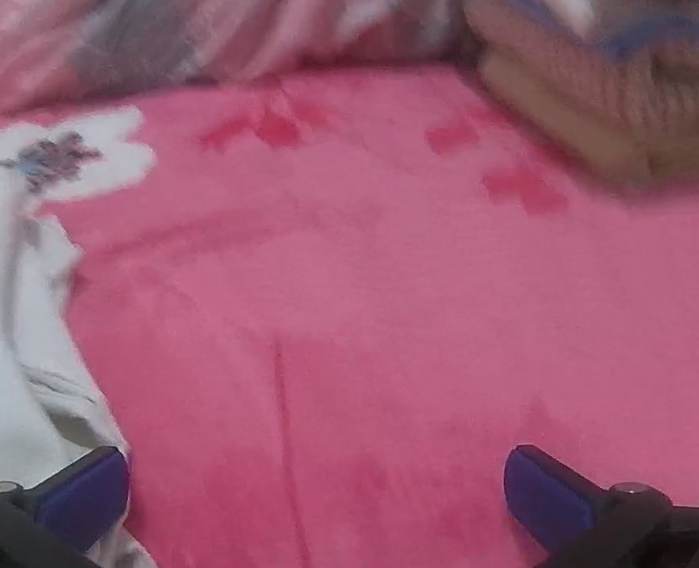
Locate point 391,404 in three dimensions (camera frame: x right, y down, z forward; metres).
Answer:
(0.013, 0.037, 0.181)

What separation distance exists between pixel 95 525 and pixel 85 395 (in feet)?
0.227

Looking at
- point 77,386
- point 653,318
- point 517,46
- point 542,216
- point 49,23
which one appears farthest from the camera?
point 49,23

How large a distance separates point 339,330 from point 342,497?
7.4 centimetres

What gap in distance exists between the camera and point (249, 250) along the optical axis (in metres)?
0.266

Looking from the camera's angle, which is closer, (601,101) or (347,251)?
(347,251)

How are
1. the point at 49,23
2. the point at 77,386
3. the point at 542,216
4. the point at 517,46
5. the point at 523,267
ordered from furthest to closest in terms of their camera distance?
1. the point at 49,23
2. the point at 517,46
3. the point at 542,216
4. the point at 523,267
5. the point at 77,386

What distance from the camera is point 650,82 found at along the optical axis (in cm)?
28.9

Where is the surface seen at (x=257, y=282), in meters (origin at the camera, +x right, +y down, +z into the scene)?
(-0.038, -0.001, 0.243)

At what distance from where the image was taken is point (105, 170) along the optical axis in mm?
379

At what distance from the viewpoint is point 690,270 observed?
24.1cm

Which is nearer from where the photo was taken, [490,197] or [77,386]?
[77,386]

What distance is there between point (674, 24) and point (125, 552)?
336 millimetres

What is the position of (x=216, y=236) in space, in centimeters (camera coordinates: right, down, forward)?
(-6.3, -2.3, 27.9)

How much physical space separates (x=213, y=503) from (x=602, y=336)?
0.148 metres

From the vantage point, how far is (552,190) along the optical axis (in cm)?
31.8

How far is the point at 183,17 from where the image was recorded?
0.482 meters

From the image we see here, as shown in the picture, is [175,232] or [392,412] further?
[175,232]

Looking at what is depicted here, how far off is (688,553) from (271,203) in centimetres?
26.6

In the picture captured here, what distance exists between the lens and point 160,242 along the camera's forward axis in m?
0.276

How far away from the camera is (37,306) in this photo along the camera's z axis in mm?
192

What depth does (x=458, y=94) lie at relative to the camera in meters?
0.484

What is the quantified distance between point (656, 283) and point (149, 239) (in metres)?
0.236
